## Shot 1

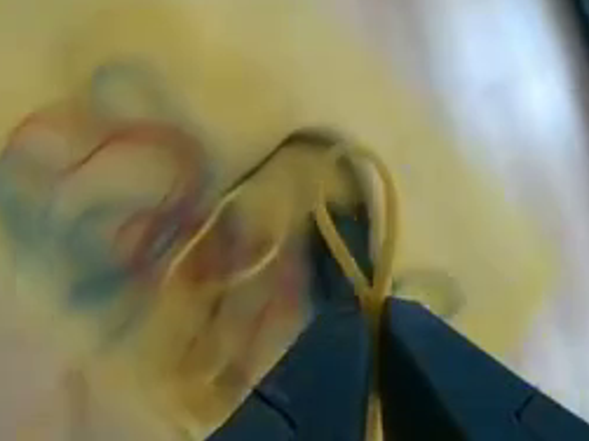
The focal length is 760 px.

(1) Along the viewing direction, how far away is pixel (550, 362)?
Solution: ~41.6 cm
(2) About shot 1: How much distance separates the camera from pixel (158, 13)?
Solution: ~39.2 cm
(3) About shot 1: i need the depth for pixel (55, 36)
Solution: ~36.3 cm
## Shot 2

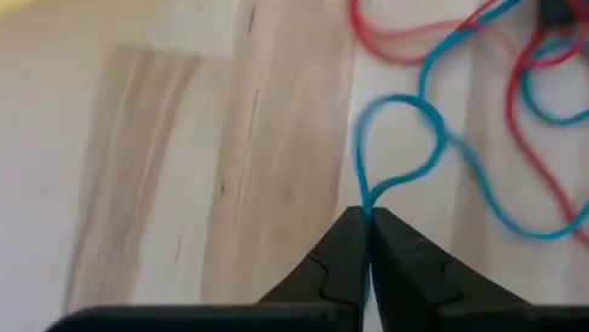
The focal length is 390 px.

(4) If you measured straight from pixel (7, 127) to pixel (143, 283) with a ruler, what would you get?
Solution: ~6.8 cm
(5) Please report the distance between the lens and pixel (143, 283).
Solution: ~13.8 cm
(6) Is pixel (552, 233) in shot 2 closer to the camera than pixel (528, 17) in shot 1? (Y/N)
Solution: Y
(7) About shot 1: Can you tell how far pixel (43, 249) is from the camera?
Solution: ~32.4 cm
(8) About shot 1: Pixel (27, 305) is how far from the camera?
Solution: ~31.6 cm
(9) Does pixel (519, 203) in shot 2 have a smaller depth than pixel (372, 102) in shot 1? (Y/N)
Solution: Y
